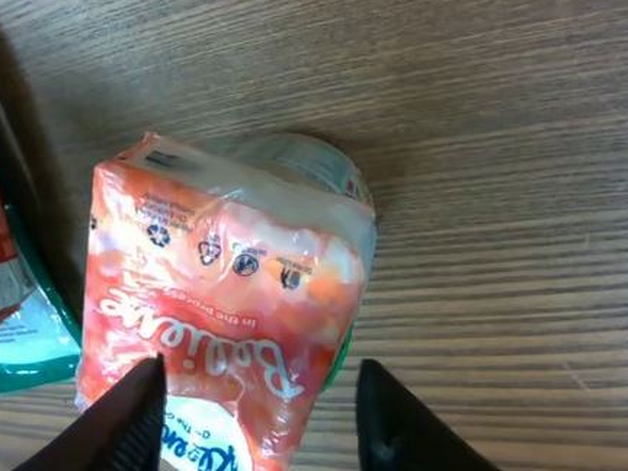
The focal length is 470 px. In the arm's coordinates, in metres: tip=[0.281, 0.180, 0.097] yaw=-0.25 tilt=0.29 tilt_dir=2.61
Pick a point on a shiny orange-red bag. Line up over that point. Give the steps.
Shiny orange-red bag: pixel (221, 297)
Spot straight below the gripper: (259, 381)
Error right in the picture ~ -0.005 m
Error up in the picture ~ 0.021 m
Picture right, in the arm's axes = (cos(yaw), sin(yaw)) = (cos(-0.25), sin(-0.25)) = (0.969, -0.247)
Picture up, in the arm's axes = (-sin(yaw), cos(yaw)) = (0.247, 0.969)
Move = error right * picture right + error up * picture up = -0.005 * (0.969, -0.247) + 0.021 * (0.247, 0.969) = (0.000, 0.022) m
New position = tip + move = (0.281, 0.180) + (0.000, 0.022) = (0.281, 0.202) m
Distance to move = sqrt(0.000**2 + 0.022**2) = 0.022 m
Lined up to begin with (within 0.02 m)? 0.022 >= 0.02, so no
